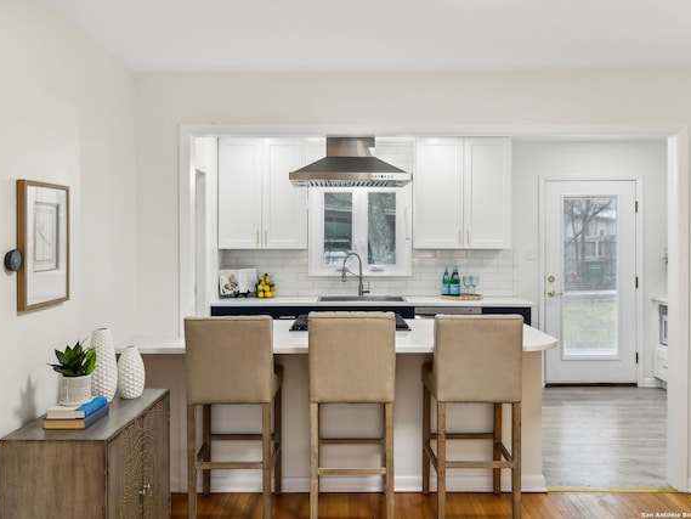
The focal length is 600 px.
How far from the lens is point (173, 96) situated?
12.0 feet

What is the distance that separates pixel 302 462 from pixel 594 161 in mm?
4127

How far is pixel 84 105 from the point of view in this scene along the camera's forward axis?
299cm

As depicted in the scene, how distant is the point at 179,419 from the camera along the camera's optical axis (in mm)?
3549

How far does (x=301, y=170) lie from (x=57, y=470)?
2.57 metres

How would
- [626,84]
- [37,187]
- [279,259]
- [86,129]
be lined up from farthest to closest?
[279,259], [626,84], [86,129], [37,187]

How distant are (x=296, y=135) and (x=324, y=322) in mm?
1293

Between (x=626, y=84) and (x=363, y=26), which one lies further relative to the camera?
(x=626, y=84)

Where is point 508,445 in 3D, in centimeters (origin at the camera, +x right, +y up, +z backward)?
(95, -109, -351)

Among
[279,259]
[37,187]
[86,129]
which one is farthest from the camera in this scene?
[279,259]

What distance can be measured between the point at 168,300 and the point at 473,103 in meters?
2.18

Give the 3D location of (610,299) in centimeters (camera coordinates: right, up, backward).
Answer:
(258, -39, -583)

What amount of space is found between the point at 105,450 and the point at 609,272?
5040mm

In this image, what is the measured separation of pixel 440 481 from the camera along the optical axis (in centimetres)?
300

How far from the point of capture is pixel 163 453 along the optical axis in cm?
286

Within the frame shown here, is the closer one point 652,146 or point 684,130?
point 684,130

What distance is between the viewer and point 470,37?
9.80 ft

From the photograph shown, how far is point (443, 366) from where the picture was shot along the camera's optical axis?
2.96 metres

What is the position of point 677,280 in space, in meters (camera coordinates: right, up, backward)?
(1.97, -0.12, -3.54)

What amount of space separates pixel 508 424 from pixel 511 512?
0.50 meters

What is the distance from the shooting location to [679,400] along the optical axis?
3514mm

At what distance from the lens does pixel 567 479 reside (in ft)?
11.9

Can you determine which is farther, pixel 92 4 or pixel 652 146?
pixel 652 146
